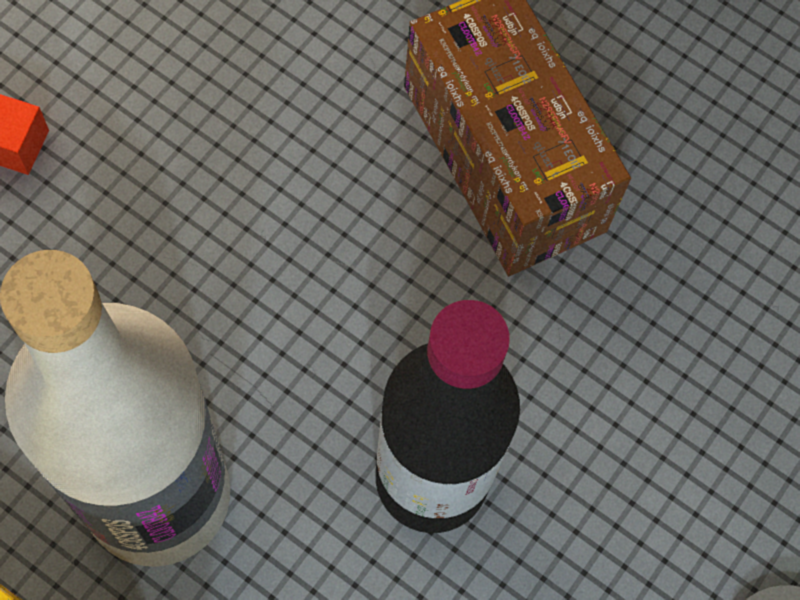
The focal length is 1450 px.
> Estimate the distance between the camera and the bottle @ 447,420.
The camera is 23.2 inches from the bottle @ 447,420.
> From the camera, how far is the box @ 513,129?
Maybe 29.4 inches.
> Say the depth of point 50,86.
The camera is 32.6 inches from point 50,86.
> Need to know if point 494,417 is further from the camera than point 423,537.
Nope
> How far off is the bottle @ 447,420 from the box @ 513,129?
approx 8.4 inches
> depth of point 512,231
Approximately 29.7 inches.
